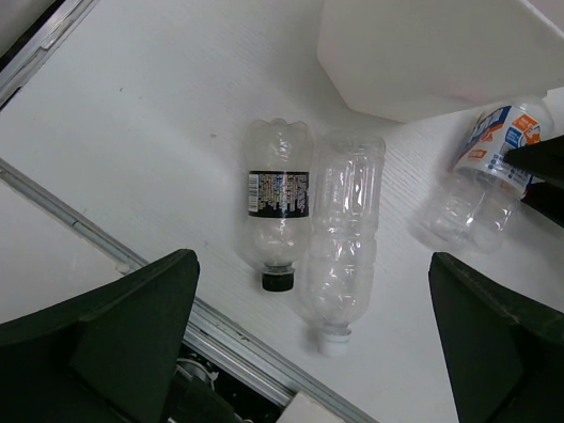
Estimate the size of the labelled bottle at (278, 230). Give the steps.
Physical span: about 15.7 cm
Endpoints: (278, 119), (278, 291)
Span in the image = 291 - 119 = 172 px
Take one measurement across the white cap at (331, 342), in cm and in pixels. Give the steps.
Physical span: about 2.7 cm
Endpoints: (318, 342), (347, 342)
Span in the image = 347 - 318 = 29 px
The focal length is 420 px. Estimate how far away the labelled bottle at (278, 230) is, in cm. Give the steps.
Depth = focal length * physical span / span in the image = 420 * 15.7 / 172 = 38.3 cm
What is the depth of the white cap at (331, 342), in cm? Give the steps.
Depth = focal length * physical span / span in the image = 420 * 2.7 / 29 = 39.1 cm
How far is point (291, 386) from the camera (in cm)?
43.0
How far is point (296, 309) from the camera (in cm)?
42.7
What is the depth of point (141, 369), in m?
0.11
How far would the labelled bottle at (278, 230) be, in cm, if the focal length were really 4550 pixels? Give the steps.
Depth = focal length * physical span / span in the image = 4550 * 15.7 / 172 = 415.3 cm
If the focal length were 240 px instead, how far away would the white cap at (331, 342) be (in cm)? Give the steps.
Depth = focal length * physical span / span in the image = 240 * 2.7 / 29 = 22.3 cm
